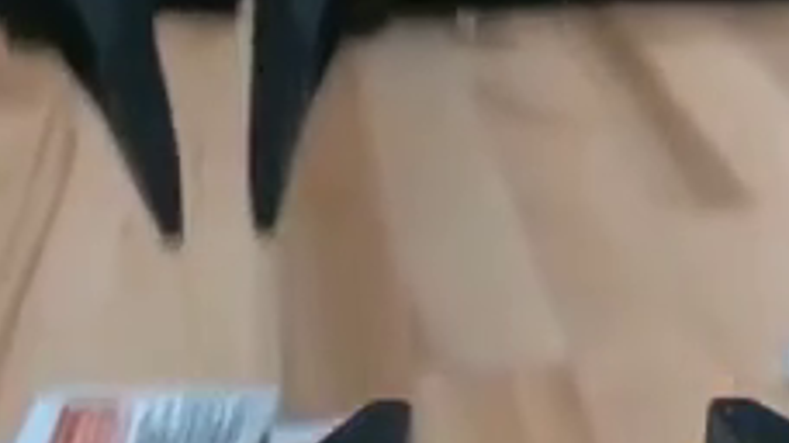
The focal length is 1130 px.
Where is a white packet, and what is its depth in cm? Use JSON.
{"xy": [98, 430], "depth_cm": 28.4}
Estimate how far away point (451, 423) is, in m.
0.29
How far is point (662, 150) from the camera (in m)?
0.43
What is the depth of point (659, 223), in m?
0.39
